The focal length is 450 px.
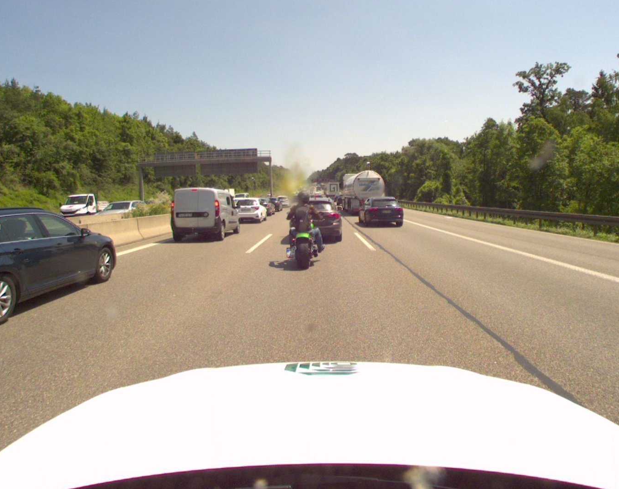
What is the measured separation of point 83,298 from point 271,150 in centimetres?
6596

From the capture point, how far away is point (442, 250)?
1209 cm

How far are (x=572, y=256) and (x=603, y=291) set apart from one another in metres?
4.23

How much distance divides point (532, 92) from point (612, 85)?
1797cm

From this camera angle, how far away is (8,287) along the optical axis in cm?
578

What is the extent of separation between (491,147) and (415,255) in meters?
44.4

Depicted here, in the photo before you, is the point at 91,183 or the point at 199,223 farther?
the point at 91,183

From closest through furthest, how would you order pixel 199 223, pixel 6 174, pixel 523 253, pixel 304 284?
pixel 304 284 < pixel 523 253 < pixel 199 223 < pixel 6 174

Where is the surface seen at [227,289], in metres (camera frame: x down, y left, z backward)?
(0.71, 1.35, -7.50)

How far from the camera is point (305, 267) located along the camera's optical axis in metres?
9.34

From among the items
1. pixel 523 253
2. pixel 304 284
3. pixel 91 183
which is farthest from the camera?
pixel 91 183

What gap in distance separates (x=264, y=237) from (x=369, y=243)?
447 cm

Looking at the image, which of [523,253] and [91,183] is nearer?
[523,253]

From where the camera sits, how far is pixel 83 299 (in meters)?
7.04

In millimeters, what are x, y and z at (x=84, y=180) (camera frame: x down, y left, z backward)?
(-10125, 35445, -69933)

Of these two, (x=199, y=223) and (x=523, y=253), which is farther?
(x=199, y=223)

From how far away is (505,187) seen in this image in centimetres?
5488

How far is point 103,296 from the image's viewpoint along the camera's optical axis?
7147 mm

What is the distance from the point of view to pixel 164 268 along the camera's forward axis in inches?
384

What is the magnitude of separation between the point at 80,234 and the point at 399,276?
5.61 metres

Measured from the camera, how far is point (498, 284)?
7535mm

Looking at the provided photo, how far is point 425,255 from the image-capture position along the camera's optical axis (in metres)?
11.2

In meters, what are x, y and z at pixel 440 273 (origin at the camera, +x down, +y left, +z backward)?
(0.52, -2.51, -8.59)
